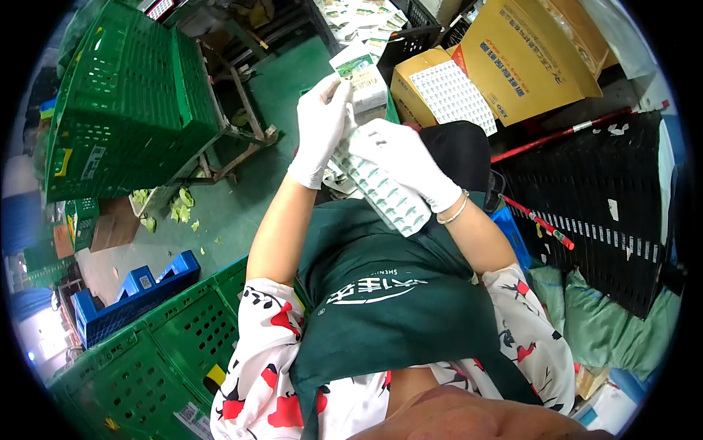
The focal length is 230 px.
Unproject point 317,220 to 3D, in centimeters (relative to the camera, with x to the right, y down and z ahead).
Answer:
(-7.7, 0.6, 57.9)

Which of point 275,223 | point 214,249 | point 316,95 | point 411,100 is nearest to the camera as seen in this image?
point 316,95

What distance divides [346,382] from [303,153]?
0.269 meters

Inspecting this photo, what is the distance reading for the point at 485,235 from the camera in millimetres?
290

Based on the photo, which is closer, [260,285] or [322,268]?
[260,285]

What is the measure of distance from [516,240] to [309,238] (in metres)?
1.035

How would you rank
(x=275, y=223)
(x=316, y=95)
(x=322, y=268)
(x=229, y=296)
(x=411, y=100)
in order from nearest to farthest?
(x=316, y=95) → (x=275, y=223) → (x=229, y=296) → (x=322, y=268) → (x=411, y=100)

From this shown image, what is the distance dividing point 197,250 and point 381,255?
1.378 m

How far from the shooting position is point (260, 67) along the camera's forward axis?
1041 millimetres

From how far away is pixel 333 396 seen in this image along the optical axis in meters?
0.170

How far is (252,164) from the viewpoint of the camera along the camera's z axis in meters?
1.183

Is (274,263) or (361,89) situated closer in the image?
(361,89)

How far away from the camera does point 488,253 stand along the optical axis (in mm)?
304

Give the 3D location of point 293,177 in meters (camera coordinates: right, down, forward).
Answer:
(-0.070, -0.053, 0.283)

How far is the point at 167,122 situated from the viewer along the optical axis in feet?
1.408

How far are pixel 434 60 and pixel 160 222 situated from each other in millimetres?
1912

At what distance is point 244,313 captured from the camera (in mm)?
276

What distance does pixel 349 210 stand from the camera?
0.564 metres

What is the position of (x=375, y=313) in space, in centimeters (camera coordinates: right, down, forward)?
(3.2, 10.9, 24.1)

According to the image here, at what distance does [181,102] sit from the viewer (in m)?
0.464

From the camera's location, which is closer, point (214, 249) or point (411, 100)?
point (411, 100)

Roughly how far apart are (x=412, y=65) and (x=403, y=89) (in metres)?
0.105

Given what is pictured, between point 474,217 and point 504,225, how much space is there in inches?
35.53
